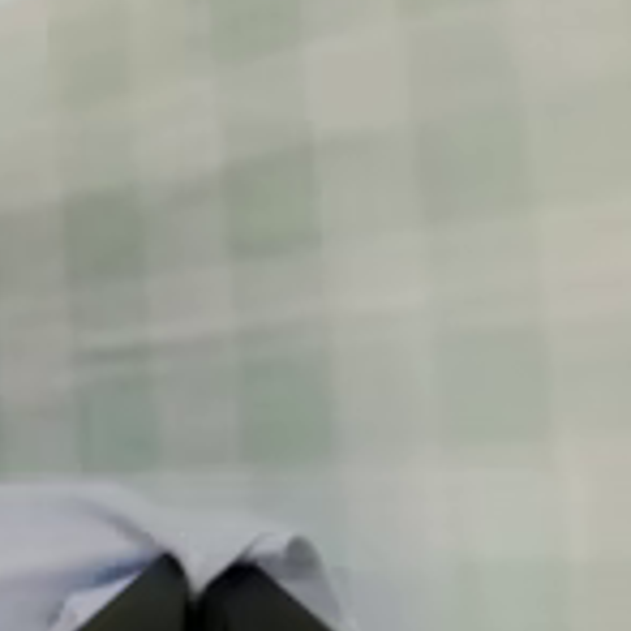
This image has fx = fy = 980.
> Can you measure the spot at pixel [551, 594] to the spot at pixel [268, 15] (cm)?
About 24.8 cm.
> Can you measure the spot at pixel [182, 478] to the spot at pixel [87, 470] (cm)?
About 4.6 cm.
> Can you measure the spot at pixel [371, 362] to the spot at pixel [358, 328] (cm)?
About 1.4 cm.
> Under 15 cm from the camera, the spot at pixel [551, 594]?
No.
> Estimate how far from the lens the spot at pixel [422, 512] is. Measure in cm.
About 36.6 cm.
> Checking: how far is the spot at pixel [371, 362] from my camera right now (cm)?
About 37.8 cm.
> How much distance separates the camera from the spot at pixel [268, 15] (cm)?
About 40.8 cm.
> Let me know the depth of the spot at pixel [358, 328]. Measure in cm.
About 38.2 cm.
